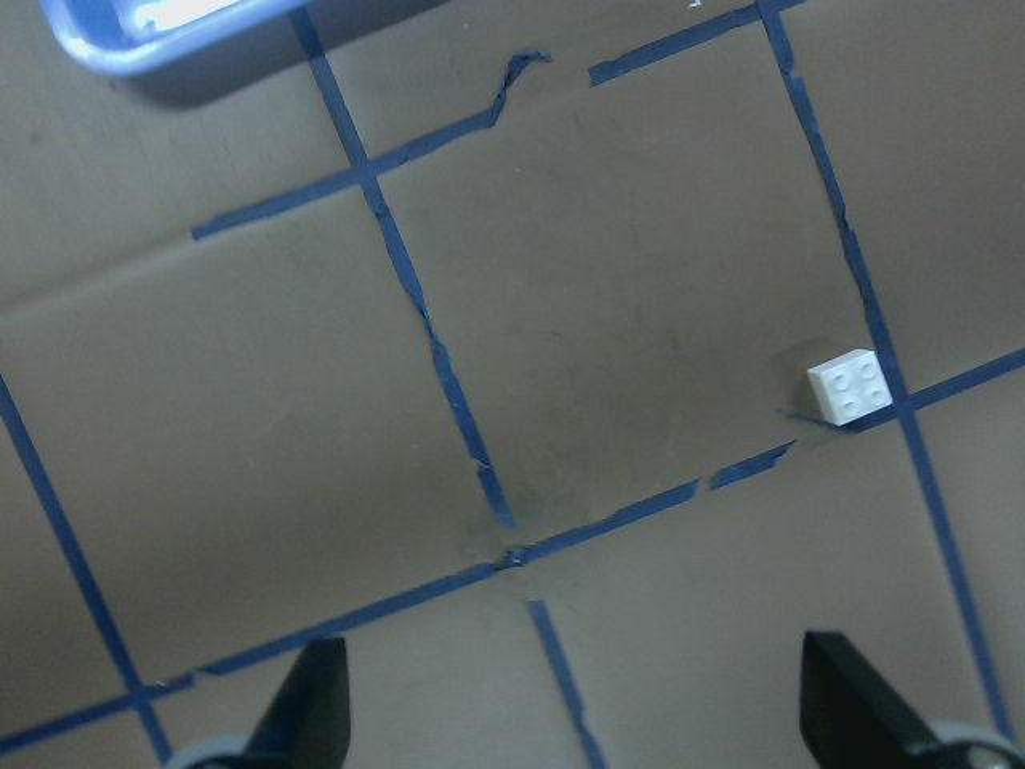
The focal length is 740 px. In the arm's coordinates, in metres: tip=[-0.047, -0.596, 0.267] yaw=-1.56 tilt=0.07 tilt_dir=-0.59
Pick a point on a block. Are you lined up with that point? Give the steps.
Block: pixel (849, 383)
Where the gripper would land: (519, 461)
Gap right in the image: about 0.181 m
Gap up in the image: about 0.041 m
Image right, in the arm's axes = (cos(yaw), sin(yaw)) = (cos(-1.56), sin(-1.56)) = (0.011, -1.000)
Image up, in the arm's axes = (-sin(yaw), cos(yaw)) = (1.000, 0.011)
Move = gap right * image right + gap up * image up = 0.181 * (0.011, -1.000) + 0.041 * (1.000, 0.011) = (0.043, -0.181) m
New position = tip + move = (-0.047, -0.596) + (0.043, -0.181) = (-0.004, -0.777) m
Length of the move = sqrt(0.043^2 + (-0.181)^2) = 0.186 m
Lined up (within 0.02 m)? 0.186 >= 0.02, so no
